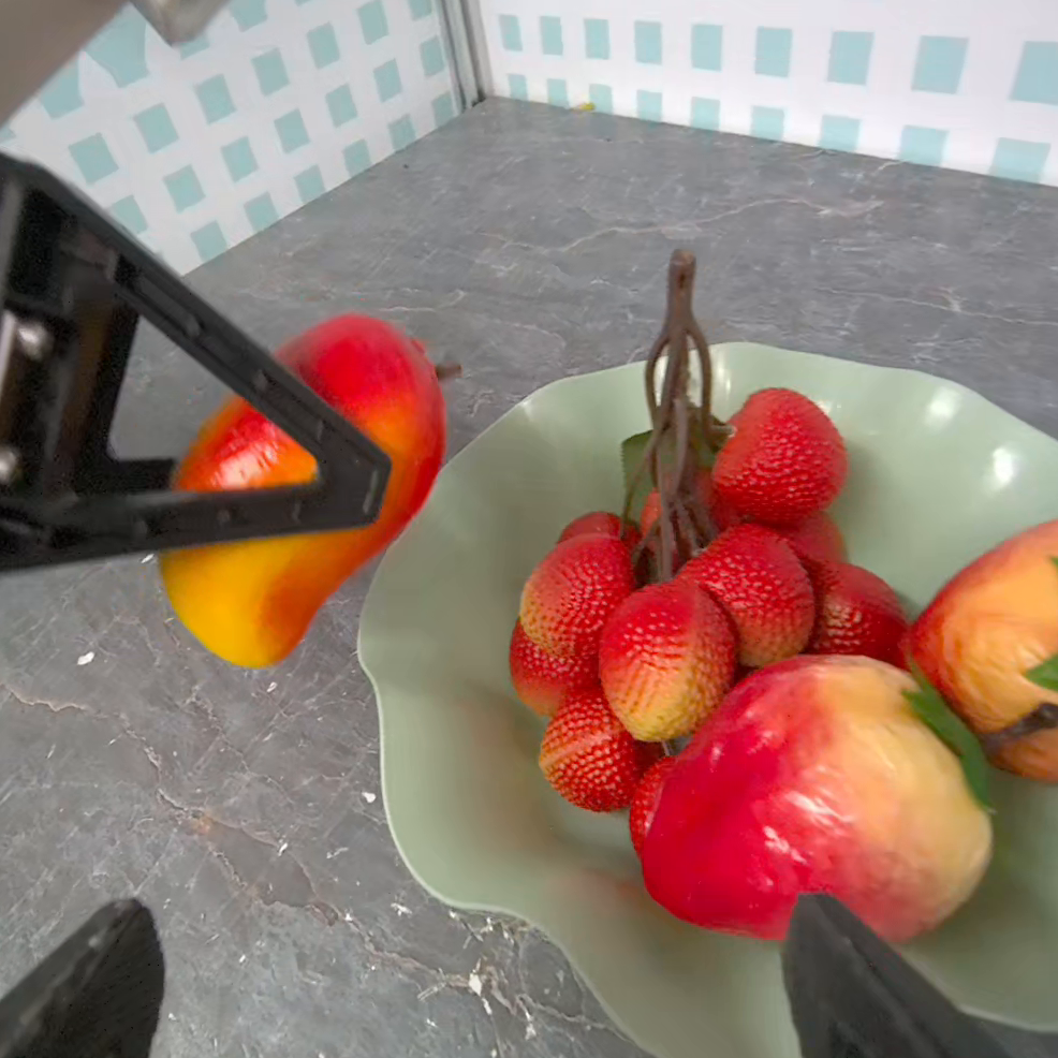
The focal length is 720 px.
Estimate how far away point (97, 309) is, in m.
0.121
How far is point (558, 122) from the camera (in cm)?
64.6
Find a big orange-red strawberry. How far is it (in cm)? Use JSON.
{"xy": [779, 474], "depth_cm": 21.5}
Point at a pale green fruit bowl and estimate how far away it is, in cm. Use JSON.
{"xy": [1043, 957], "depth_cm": 14.8}
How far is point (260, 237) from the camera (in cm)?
64.0
